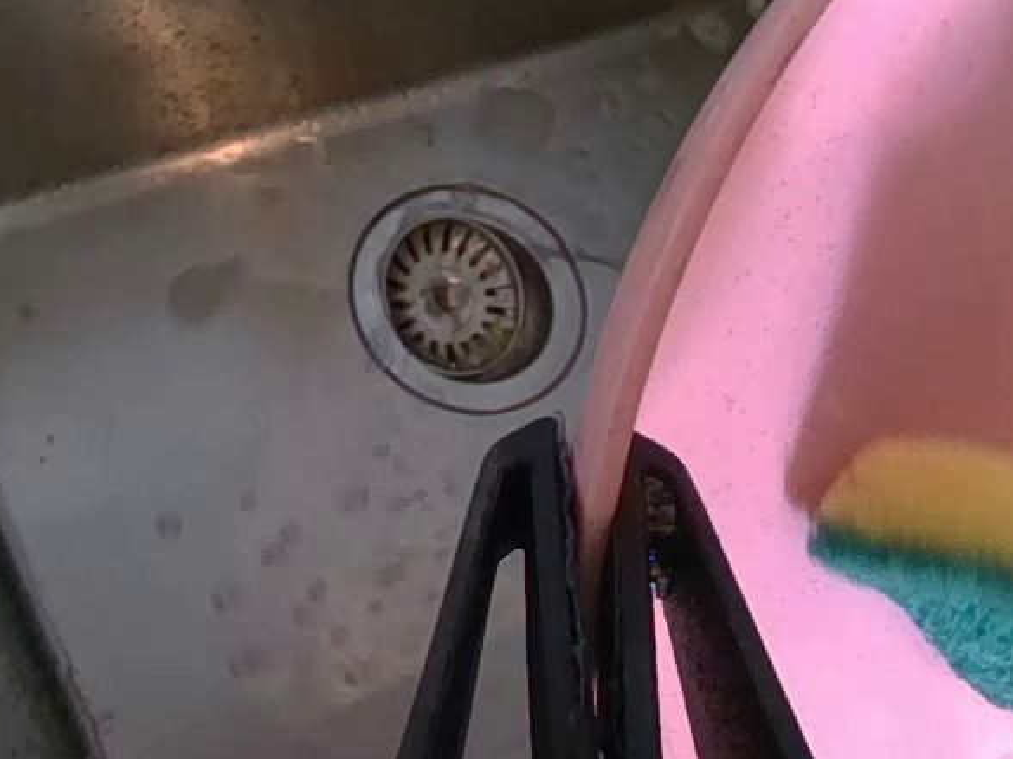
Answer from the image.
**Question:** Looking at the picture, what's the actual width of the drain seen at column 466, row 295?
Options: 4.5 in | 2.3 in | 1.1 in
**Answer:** 4.5 in

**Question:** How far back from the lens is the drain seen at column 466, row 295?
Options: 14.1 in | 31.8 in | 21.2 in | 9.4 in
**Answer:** 21.2 in

